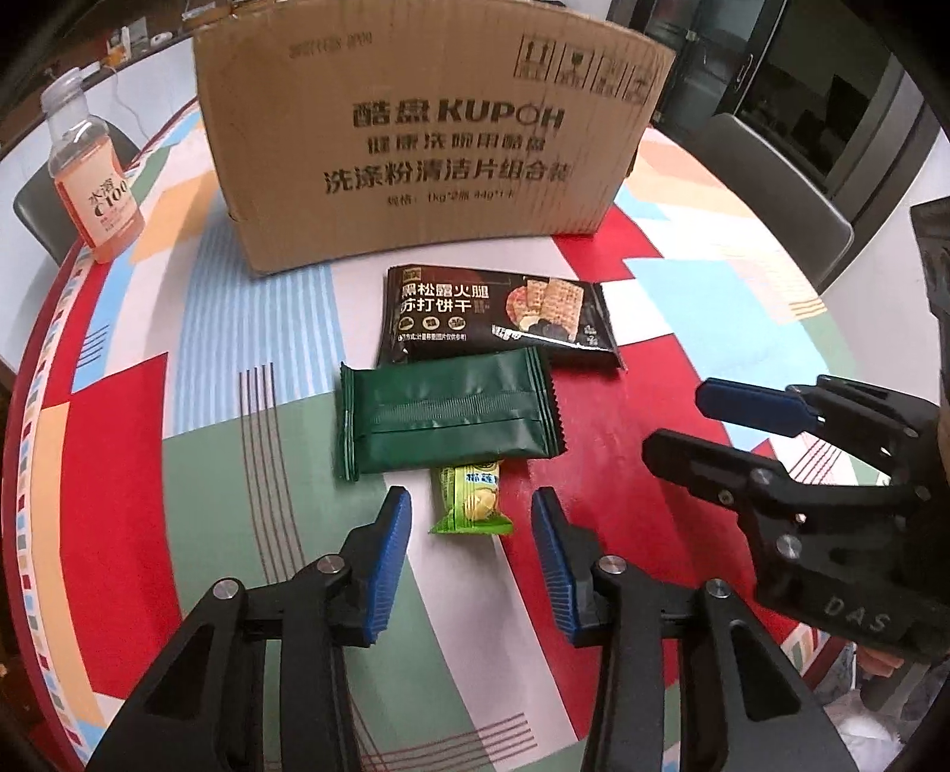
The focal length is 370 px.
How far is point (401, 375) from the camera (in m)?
0.151
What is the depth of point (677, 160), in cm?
37.9
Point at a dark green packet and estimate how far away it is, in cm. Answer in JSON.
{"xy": [447, 408], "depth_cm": 14.2}
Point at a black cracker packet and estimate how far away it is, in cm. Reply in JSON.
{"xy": [500, 313], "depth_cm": 16.9}
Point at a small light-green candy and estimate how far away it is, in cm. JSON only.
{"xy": [471, 499], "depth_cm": 13.3}
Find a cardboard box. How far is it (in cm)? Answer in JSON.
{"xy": [428, 137], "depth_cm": 13.6}
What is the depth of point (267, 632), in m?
0.061
